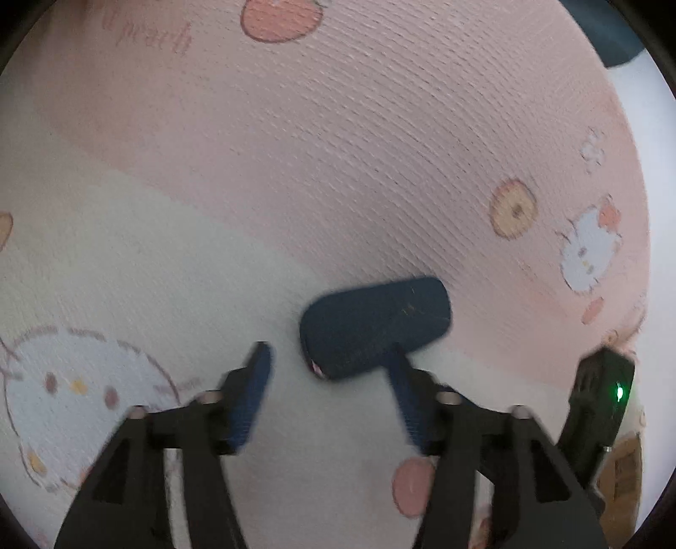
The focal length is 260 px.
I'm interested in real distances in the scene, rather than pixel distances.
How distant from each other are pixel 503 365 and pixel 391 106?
1.173ft

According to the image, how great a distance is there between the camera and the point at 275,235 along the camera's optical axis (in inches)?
8.09

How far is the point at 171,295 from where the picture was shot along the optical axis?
5.61 inches

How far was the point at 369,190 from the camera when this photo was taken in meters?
0.20

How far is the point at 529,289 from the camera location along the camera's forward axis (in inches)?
10.22

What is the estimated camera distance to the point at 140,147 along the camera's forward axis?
0.16m

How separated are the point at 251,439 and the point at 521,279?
0.31 m

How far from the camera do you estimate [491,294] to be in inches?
10.12

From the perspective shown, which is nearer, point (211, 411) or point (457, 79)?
point (211, 411)

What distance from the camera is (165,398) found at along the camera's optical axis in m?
0.11

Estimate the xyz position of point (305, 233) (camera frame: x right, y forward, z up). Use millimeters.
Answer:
(-22, 209, 39)

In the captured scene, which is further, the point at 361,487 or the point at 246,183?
the point at 246,183

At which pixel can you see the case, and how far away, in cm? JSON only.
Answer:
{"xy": [375, 325], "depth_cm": 18.3}

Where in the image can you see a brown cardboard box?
[621,477]

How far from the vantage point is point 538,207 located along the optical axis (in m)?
0.20

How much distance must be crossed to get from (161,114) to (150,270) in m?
0.14

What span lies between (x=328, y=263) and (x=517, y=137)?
212 mm

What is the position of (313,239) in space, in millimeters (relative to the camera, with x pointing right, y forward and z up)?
(-16, 212, 35)

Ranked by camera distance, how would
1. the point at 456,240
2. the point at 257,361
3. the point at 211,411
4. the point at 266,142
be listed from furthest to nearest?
1. the point at 456,240
2. the point at 266,142
3. the point at 257,361
4. the point at 211,411
